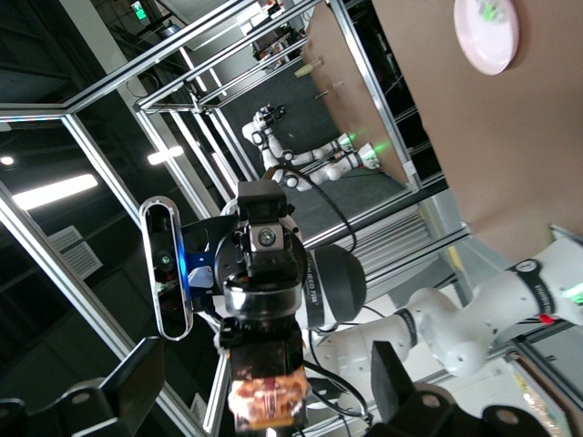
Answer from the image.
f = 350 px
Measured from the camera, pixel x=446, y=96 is 98.3 cm away.
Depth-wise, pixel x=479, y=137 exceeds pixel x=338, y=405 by 31.0 cm.
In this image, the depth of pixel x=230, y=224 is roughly 31.7 cm.
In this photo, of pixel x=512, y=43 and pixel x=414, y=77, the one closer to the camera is pixel x=512, y=43.
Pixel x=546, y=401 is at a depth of 134.5 cm.
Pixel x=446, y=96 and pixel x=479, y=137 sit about 15.9 cm from each other.
